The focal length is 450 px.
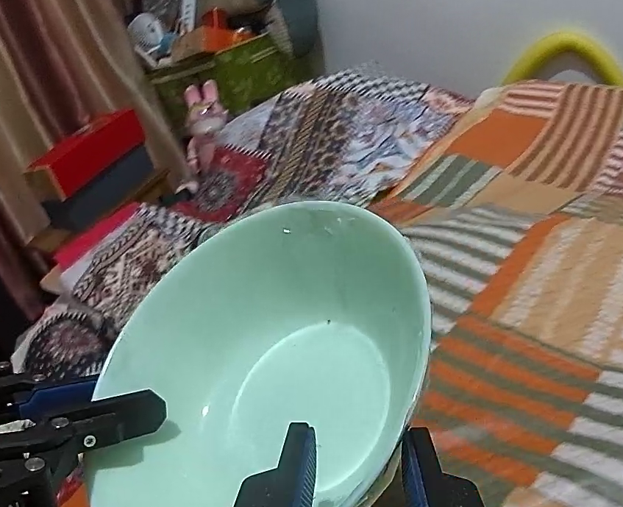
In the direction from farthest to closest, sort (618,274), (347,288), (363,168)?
(363,168), (618,274), (347,288)

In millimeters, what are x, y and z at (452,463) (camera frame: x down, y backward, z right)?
(123, -239, 83)

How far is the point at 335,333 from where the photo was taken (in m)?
0.178

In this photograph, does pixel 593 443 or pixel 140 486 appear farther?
pixel 593 443

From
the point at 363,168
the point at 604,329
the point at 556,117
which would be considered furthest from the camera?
the point at 363,168

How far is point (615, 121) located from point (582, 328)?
1.554 ft

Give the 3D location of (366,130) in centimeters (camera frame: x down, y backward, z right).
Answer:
(-25.0, -89.1, 10.6)

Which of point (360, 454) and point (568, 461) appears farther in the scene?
point (568, 461)

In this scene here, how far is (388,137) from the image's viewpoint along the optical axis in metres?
0.838

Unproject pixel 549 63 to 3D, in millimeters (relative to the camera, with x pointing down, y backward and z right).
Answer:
(-644, -1228, 733)

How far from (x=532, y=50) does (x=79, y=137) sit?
1314mm

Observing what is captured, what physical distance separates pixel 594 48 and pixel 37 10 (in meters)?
1.873

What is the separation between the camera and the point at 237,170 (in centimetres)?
94.4

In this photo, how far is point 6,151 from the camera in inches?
50.74

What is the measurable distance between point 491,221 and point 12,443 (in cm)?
42.3

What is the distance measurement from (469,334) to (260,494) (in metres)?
0.271

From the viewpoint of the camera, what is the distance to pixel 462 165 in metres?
0.609

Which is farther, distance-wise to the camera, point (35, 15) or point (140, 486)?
point (35, 15)

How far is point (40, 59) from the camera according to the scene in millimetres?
1342

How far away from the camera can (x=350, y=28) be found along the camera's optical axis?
5.168 ft

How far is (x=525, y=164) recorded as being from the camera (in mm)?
590

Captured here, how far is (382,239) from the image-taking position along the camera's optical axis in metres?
0.157

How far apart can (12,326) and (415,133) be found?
1.306 meters
